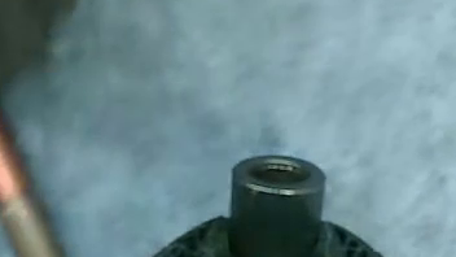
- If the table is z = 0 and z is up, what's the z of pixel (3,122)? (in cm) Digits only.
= 0.0
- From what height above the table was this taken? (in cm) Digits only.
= 12.8
